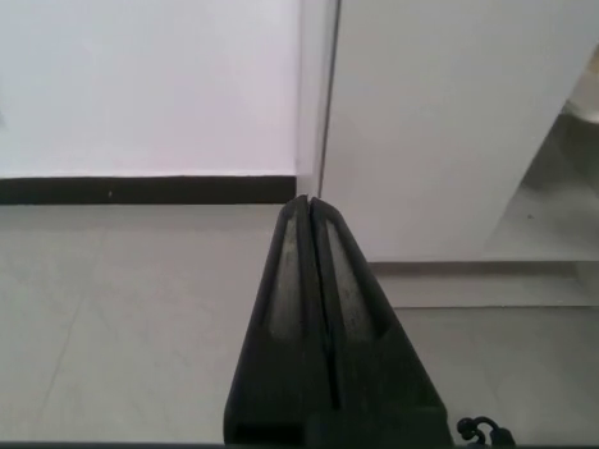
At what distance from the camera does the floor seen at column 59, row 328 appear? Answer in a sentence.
From where the picture was taken, the floor seen at column 59, row 328 is about 23.8 in away.

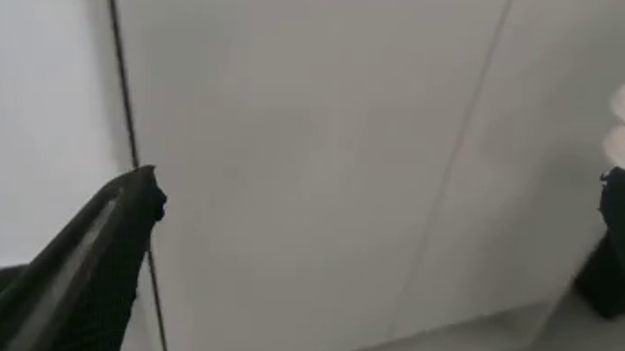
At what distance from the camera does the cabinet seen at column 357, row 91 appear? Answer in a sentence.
From where the picture was taken, the cabinet seen at column 357, row 91 is about 14.3 in away.

